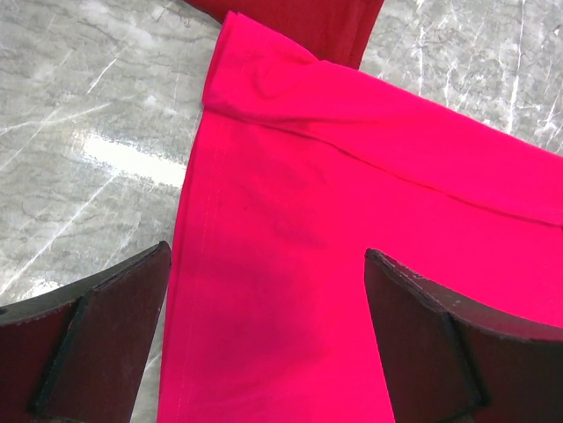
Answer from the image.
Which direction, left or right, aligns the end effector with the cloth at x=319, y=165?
right
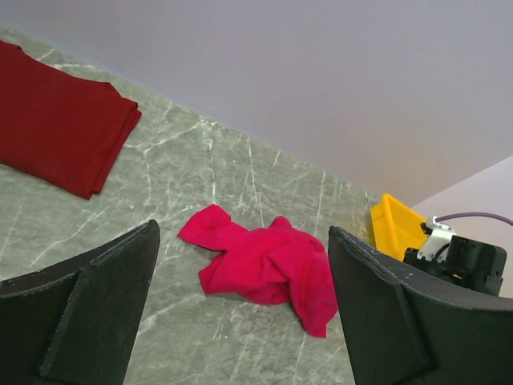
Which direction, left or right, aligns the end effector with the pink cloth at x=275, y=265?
right
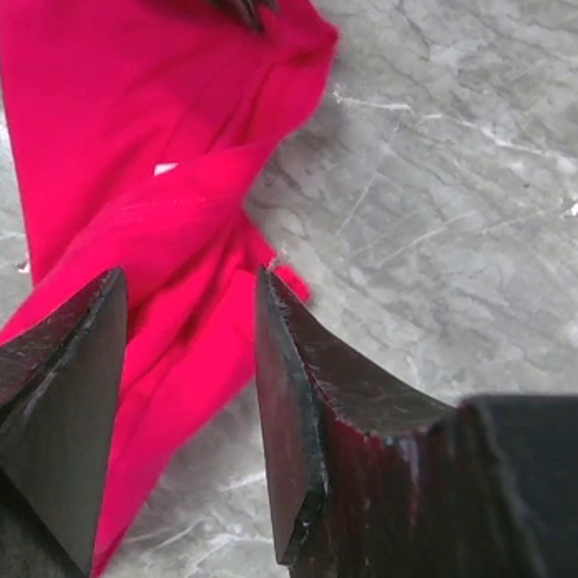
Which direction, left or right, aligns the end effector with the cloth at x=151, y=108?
left
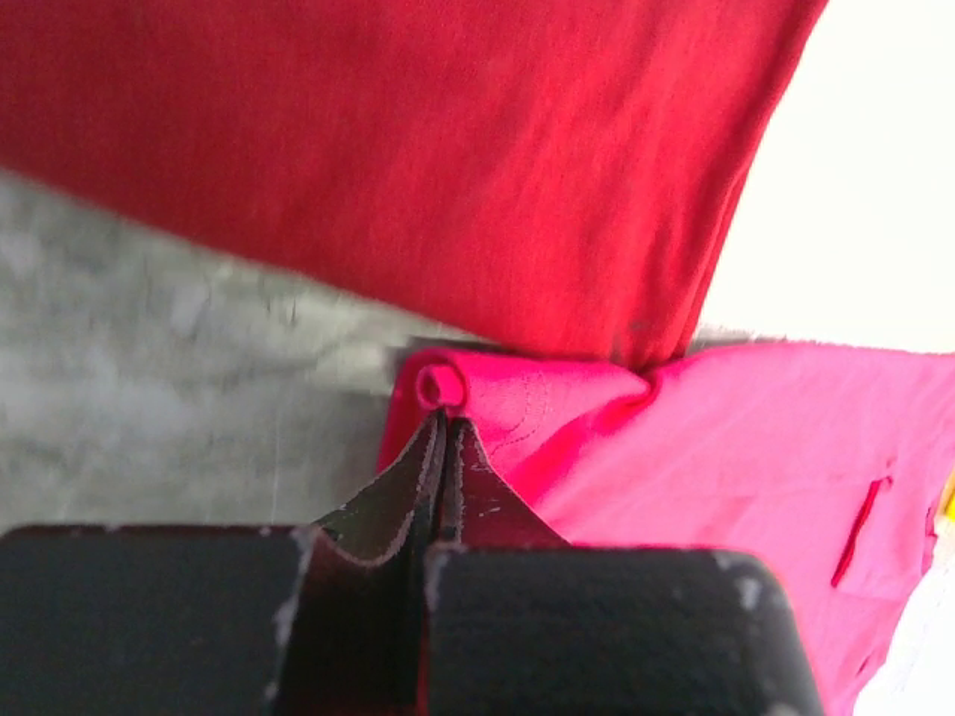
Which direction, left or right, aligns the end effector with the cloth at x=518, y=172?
right
